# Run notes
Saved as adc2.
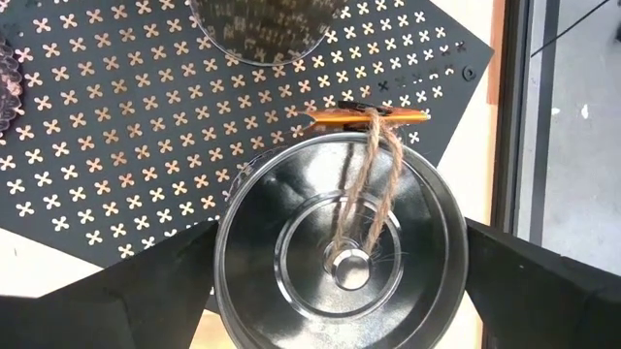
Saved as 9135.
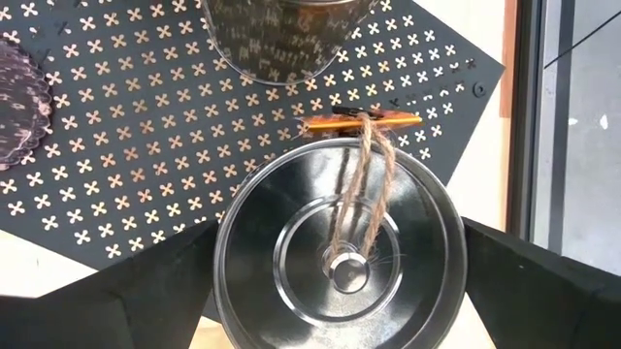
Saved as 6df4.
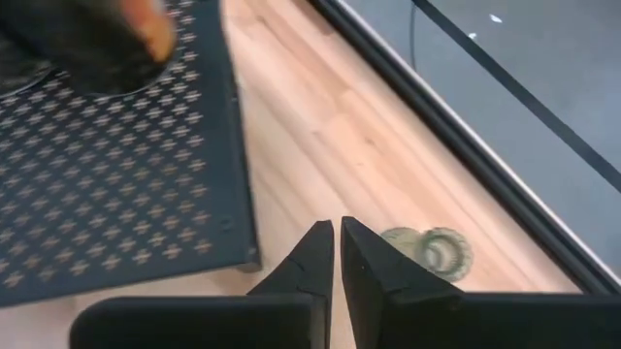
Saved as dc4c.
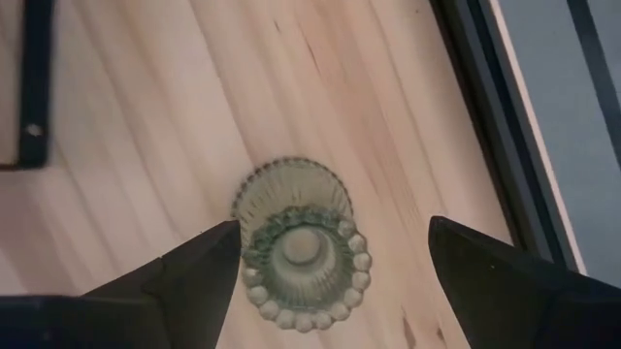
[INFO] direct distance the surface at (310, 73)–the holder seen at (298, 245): 11.2 cm
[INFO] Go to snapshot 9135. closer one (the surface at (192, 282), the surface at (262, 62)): the surface at (192, 282)
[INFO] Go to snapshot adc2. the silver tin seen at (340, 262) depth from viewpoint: 8.9 cm
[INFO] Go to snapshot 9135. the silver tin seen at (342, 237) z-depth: 9.6 cm
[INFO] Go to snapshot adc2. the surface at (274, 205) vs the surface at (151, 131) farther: the surface at (151, 131)
